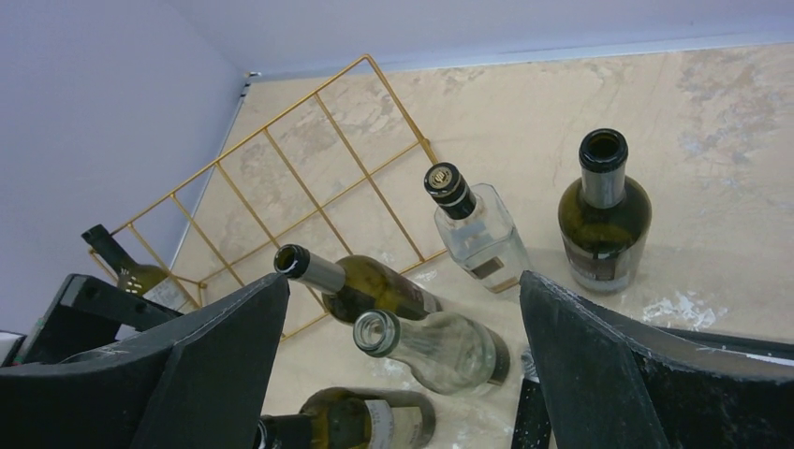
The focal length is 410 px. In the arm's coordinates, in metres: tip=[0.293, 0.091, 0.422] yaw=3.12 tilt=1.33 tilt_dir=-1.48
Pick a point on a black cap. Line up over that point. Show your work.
Black cap: at (605, 147)
Spot straight below the gripper: (547, 401)
Offset right in the image ≈ 0.094 m
Offset up in the image ≈ 0.123 m
Image right, in the arm's axes = (cos(yaw), sin(yaw)) = (cos(3.12), sin(3.12)) = (-1.000, 0.022)
Image up, in the arm's axes = (-sin(yaw), cos(yaw)) = (-0.022, -1.000)
Move = offset right · image right + offset up · image up = 0.094 · (-1.000, 0.022) + 0.123 · (-0.022, -1.000) = (-0.097, -0.121) m
New position = tip + move = (0.293, 0.091) + (-0.097, -0.121) = (0.196, -0.030) m
Length of the move = √((-0.097)² + (-0.121)²) = 0.155 m
Already lined up (within 0.02 m)? 0.155 ≥ 0.02, so no
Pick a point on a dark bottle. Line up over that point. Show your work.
Dark bottle: at (348, 416)
Spot straight below the gripper: (547, 401)
Offset right in the image ≈ -0.147 m
Offset up in the image ≈ -0.023 m
Image right, in the arm's axes = (cos(yaw), sin(yaw)) = (cos(3.12), sin(3.12)) = (-1.000, 0.022)
Image up, in the arm's axes = (-sin(yaw), cos(yaw)) = (-0.022, -1.000)
Move = offset right · image right + offset up · image up = -0.147 · (-1.000, 0.022) + (-0.023) · (-0.022, -1.000) = (0.148, 0.020) m
New position = tip + move = (0.293, 0.091) + (0.148, 0.020) = (0.441, 0.111) m
Length of the move = √(0.148² + 0.020²) = 0.149 m
Already lined up (within 0.02 m)? 0.149 ≥ 0.02, so no
